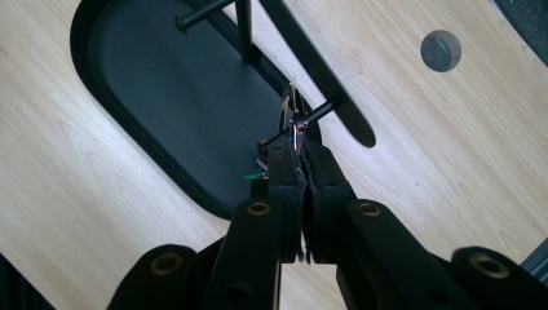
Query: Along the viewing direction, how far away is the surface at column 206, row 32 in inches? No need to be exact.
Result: Maybe 12 inches.
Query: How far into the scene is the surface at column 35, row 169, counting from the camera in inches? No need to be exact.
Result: 12 inches from the camera.
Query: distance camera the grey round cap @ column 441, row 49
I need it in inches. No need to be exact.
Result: The camera is 13 inches from the grey round cap @ column 441, row 49.
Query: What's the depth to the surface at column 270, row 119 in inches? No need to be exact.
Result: Maybe 12 inches.
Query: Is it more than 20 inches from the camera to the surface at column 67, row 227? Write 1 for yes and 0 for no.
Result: 0
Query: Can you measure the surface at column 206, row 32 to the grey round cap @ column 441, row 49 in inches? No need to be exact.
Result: Approximately 11 inches.
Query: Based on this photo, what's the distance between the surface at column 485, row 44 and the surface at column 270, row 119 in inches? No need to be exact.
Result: Looks like 11 inches.
